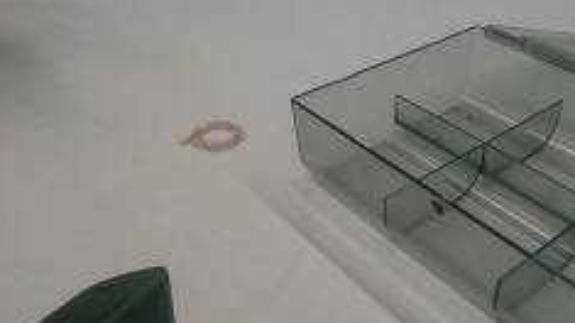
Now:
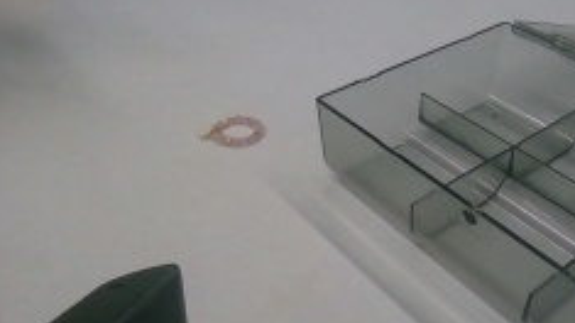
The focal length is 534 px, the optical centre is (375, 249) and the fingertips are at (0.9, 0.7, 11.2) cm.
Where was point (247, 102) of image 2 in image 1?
[227, 107]
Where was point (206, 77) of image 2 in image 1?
[187, 84]
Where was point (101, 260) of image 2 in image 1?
[80, 262]
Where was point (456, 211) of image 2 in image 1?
[427, 204]
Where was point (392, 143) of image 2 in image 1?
[369, 143]
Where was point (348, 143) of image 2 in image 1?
[324, 142]
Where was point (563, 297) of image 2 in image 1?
[536, 285]
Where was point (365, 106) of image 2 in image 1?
[341, 107]
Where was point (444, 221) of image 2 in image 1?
[418, 216]
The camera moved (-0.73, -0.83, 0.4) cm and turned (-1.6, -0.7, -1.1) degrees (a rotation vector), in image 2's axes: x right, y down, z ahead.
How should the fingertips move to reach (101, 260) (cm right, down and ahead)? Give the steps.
Match in image 1: (80, 262)
Lens distortion: small
Corrected for the turn = (80, 262) rotated by (1.6, 0.7, 1.1) degrees = (88, 241)
Disparity in y = 241 - 260 = -19 px
Pixels from centre = 241 - 249 = -8 px
Depth = (focal length * move down - pixels from centre * move ahead) / disparity = (534 * (-0.83) - (-8) * 0.4) / (-19) = (-443.22 - (-3.2)) / (-19) = -440.02 / (-19) = 23.2 cm
Right of the camera = (x - centre x) * depth / focal length = (101 - 375) * 23.2 / 534 = -11.9 cm
Down from the camera = (y - centre y) * depth / focal length = (260 - 249) * 23.2 / 534 = 0.5 cm
From the fingertips = (right, down, depth) - fingertips = (-11.9, 0.5, 23.2) - (0.9, 0.7, 11.2) = (-12.8, -0.2, 12.0) cm
Between the fingers? no
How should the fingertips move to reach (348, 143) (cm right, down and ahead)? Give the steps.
Match in image 1: (324, 142)
Lens distortion: small
Corrected for the turn = (324, 142) rotated by (1.6, 0.7, 1.1) degrees = (333, 126)
Disparity in y = 126 - 143 = -17 px
Pixels from centre = 126 - 249 = -123 px
Depth = (focal length * move down - pixels from centre * move ahead) / disparity = (534 * (-0.83) - (-123) * 0.4) / (-17) = (-443.22 - (-49.2)) / (-17) = -394.02 / (-17) = 23.2 cm
Right of the camera = (x - centre x) * depth / focal length = (348 - 375) * 23.2 / 534 = -1.2 cm
Down from the camera = (y - centre y) * depth / focal length = (143 - 249) * 23.2 / 534 = -4.6 cm
From the fingertips = (right, down, depth) - fingertips = (-1.2, -4.6, 23.2) - (0.9, 0.7, 11.2) = (-2.1, -5.3, 12.0) cm
Between the fingers? no
